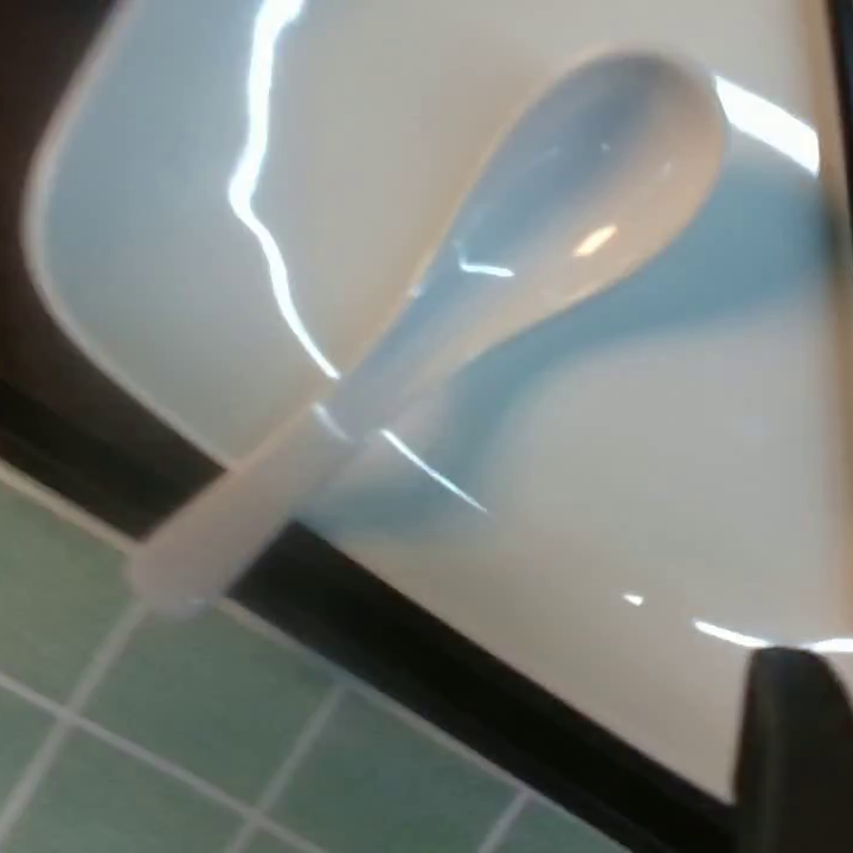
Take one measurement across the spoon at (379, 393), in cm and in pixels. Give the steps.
Physical size ≈ 15.4 cm
Edges: (163, 610), (703, 70)
Size in pixels = sqrt((703 - 163)^2 + (610 - 70)^2) = 764 px
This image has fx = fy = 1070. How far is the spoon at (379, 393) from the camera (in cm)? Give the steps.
Depth = focal length * physical size / size in pixels = 1070 * 15.4 / 764 = 21.6 cm
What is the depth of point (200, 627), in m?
0.246
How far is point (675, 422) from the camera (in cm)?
22.8
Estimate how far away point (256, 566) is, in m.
0.242
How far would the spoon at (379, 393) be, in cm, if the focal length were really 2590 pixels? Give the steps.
Depth = focal length * physical size / size in pixels = 2590 * 15.4 / 764 = 52.2 cm
